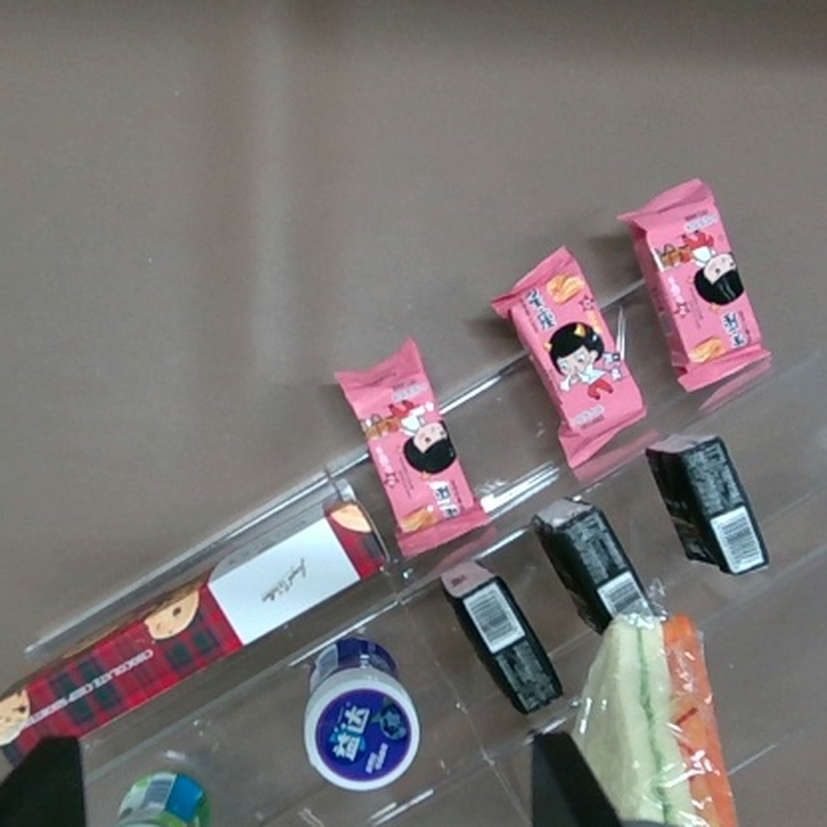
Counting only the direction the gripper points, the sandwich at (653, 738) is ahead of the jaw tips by 0.171 metres.
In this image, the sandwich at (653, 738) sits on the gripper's right.
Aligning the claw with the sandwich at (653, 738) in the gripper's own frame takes 0.136 metres to the right and 0.083 metres down.
